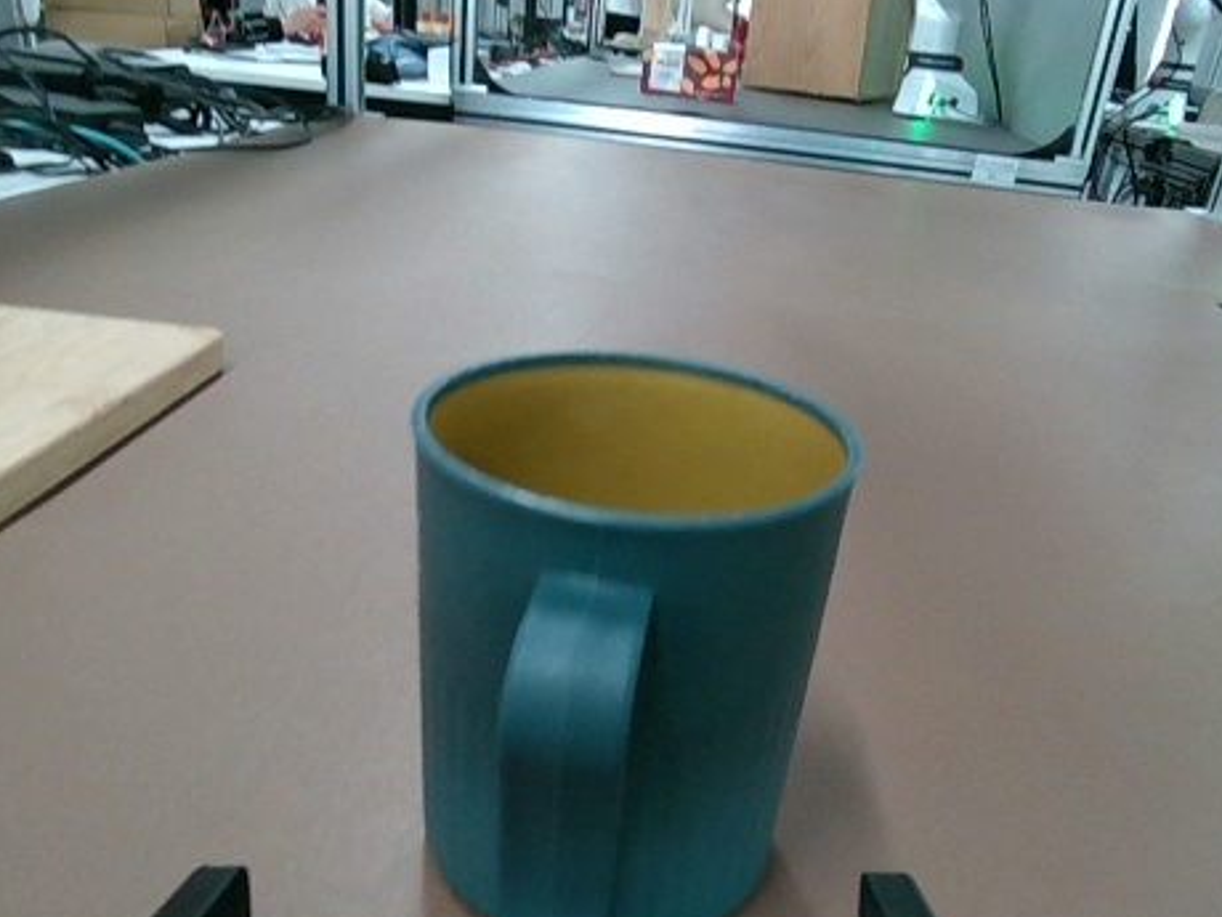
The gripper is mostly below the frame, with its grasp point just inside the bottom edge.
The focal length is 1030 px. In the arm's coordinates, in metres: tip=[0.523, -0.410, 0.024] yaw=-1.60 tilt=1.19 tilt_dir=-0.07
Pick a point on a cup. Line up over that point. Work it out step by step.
Cup: pixel (596, 833)
Where the gripper would land: (560, 889)
Offset right in the picture ≈ 0.005 m
Offset up in the picture ≈ -0.009 m, ignoring height (the point only appears above the landing spot because of the viewpoint)
Picture right, in the arm's axes = (cos(yaw), sin(yaw)) = (cos(-1.60), sin(-1.60)) = (-0.029, -1.000)
Picture up, in the arm's axes = (-sin(yaw), cos(yaw)) = (1.000, -0.029)
Move = offset right · picture right + offset up · picture up = 0.005 · (-0.029, -1.000) + (-0.009) · (1.000, -0.029) = (-0.009, -0.005) m
Goal = tip + move = (0.523, -0.410) + (-0.009, -0.005) = (0.514, -0.415) m
Length of the move = √((-0.009)² + (-0.005)²) = 0.010 m
Lined up already (within 0.02 m)? 0.010 < 0.02, so yes
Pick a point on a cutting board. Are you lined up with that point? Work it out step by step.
Cutting board: pixel (17, 394)
Where the gripper would land: (560, 889)
Offset right in the picture ≈ -0.207 m
Offset up in the picture ≈ 0.230 m
Picture right, in the arm's axes = (cos(yaw), sin(yaw)) = (cos(-1.60), sin(-1.60)) = (-0.029, -1.000)
Picture up, in the arm's axes = (-sin(yaw), cos(yaw)) = (1.000, -0.029)
Move = offset right · picture right + offset up · picture up = -0.207 · (-0.029, -1.000) + 0.230 · (1.000, -0.029) = (0.236, 0.200) m
Goal = tip + move = (0.523, -0.410) + (0.236, 0.200) = (0.759, -0.210) m
Length of the move = √(0.236² + 0.200²) = 0.309 m
Lined up (within 0.02 m)? 0.309 ≥ 0.02, so no
